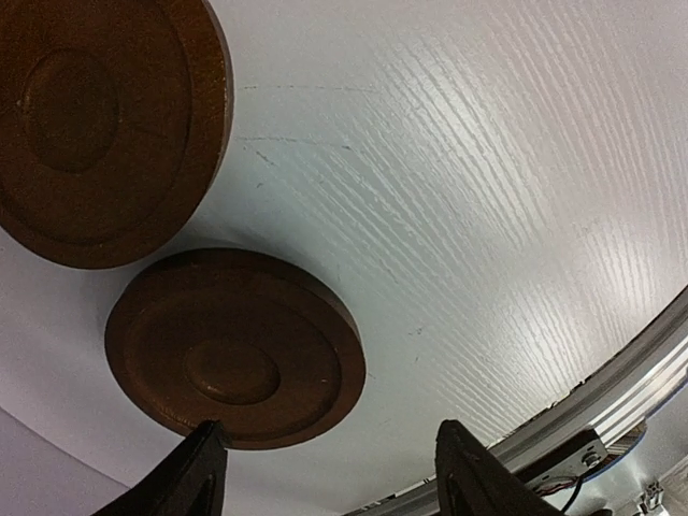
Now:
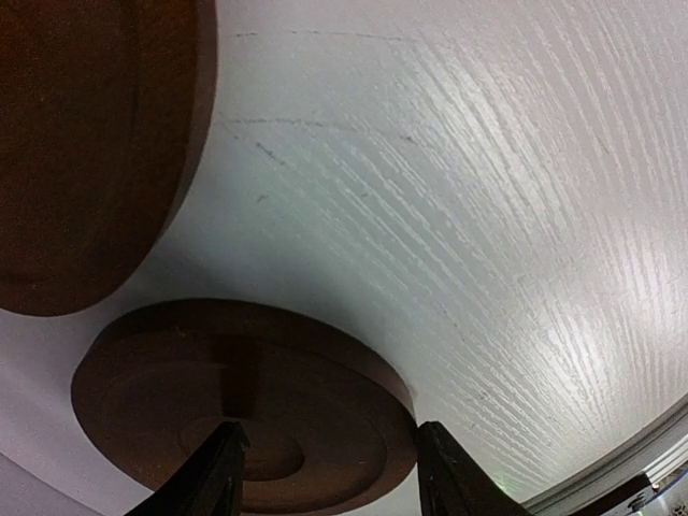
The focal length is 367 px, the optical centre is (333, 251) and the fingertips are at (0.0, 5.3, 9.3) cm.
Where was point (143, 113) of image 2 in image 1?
[193, 133]
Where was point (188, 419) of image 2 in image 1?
[194, 343]
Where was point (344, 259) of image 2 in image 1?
[311, 224]
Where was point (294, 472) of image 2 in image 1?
[272, 393]
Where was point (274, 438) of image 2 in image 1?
[257, 361]
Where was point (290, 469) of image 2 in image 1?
[270, 390]
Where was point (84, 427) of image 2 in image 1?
[109, 357]
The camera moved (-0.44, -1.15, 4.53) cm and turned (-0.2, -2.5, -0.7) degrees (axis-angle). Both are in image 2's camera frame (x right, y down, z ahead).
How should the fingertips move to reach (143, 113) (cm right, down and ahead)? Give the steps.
Match in image 1: (193, 133)
Lens distortion: too large to triangulate
Depth by eye ≈ 5.3 cm
Right of the camera ≈ -3.2 cm
Down from the camera ≈ -2.4 cm
From the fingertips = (right, down, depth) - fingertips = (-3.2, -2.4, 5.3) - (0.0, 5.3, 9.3) = (-3.2, -7.7, -4.0) cm
Between the fingers? no
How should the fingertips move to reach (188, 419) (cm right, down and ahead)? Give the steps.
Match in image 1: (194, 343)
Lens distortion: too large to triangulate
Depth by eye ≈ 8.8 cm
Right of the camera ≈ -4.0 cm
Down from the camera ≈ 4.6 cm
From the fingertips = (right, down, depth) - fingertips = (-4.0, 4.6, 8.8) - (0.0, 5.3, 9.3) = (-4.0, -0.7, -0.5) cm
Between the fingers? maybe
